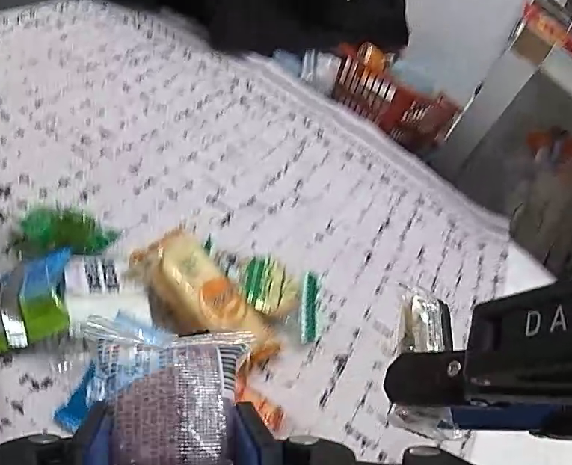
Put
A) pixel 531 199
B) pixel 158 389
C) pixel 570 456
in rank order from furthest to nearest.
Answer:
pixel 531 199
pixel 570 456
pixel 158 389

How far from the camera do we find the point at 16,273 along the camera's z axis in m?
0.28

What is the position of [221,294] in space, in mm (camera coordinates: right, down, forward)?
(-36, 34, 309)

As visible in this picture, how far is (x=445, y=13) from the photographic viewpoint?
0.97 meters

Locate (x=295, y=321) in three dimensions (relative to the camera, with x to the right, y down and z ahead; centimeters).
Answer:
(0.7, 5.7, 36.0)

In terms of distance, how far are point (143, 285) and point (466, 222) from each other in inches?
16.13

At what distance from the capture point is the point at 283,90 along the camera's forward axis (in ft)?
2.10

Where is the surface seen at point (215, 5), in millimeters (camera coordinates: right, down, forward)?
(-74, -272, 623)

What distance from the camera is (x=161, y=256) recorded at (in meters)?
0.30

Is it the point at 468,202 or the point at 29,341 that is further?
the point at 468,202

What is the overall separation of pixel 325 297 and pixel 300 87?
1.121 feet

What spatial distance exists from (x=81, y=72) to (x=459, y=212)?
425 millimetres

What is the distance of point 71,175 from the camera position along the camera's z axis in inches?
15.21

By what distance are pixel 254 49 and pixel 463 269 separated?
369mm

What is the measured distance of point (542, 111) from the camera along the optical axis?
0.89 meters

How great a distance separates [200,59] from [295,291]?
1.191 ft

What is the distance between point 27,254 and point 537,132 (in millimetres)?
874

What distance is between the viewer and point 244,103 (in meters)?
0.57

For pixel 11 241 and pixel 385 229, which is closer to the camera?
pixel 11 241

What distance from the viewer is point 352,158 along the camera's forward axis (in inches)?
23.35

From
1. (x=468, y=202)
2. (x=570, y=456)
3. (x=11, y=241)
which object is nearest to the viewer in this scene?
(x=11, y=241)

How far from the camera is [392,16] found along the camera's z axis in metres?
0.81

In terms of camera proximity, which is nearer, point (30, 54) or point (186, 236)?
point (186, 236)
